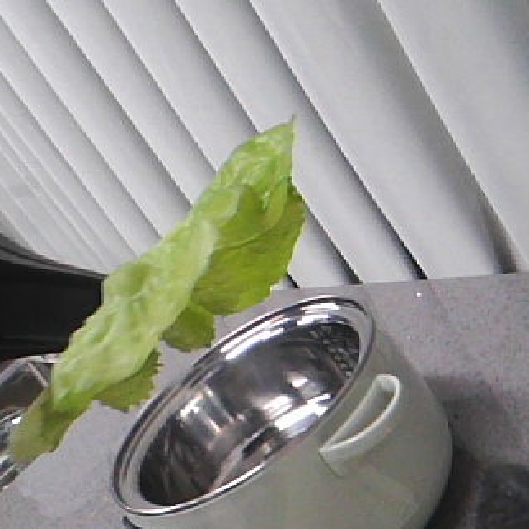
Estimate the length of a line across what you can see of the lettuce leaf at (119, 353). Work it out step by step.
Real size: about 12.6 cm
Endpoints: (16, 457), (291, 182)
Size in the image = sqrt((291 - 16)^2 + (457 - 182)^2) = 389 px
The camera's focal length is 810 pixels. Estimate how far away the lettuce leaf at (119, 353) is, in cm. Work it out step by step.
Distance = focal length * real size / size in the image = 810 * 12.6 / 389 = 26.2 cm
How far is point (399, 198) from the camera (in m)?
0.865
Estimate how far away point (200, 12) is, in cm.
87.2
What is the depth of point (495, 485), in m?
0.112
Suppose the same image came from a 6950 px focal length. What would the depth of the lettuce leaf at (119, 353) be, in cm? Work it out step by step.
Distance = focal length * real size / size in the image = 6950 * 12.6 / 389 = 225.1 cm
